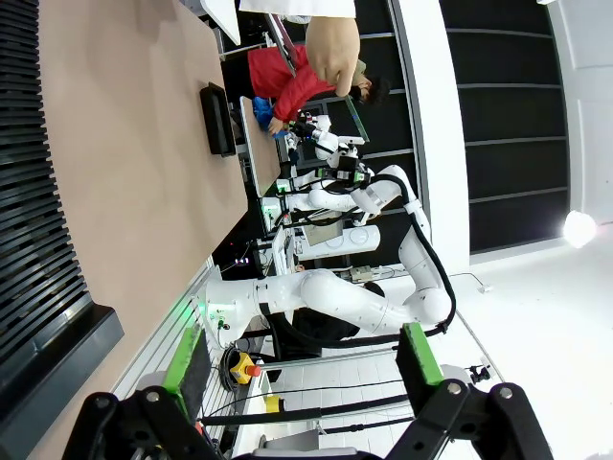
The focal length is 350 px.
**closer to camera: the spot at pixel (600,287) or the spot at pixel (577,416)?**
The spot at pixel (577,416).

**Which one is less deep in the scene, the spot at pixel (241,307) or the spot at pixel (445,18)?**
The spot at pixel (241,307).

**Camera-to-spot at pixel (213,238) range, in centimetres?**
Approximately 74 centimetres.

**Compute the depth of the spot at pixel (493,202) in camera coordinates. (Unit: centimetres)**
Approximately 501 centimetres.

**Estimate the distance from the camera to the spot at pixel (446,243). (Unit: centimetres)**
Approximately 511 centimetres.

**Distance from the spot at pixel (493,202) to the spot at pixel (241,307), in centimetres?**
Approximately 519 centimetres.

**Based on this photo, what's the distance between the spot at pixel (600,287) and the spot at pixel (446,243), in centimetres?**
Approximately 256 centimetres.

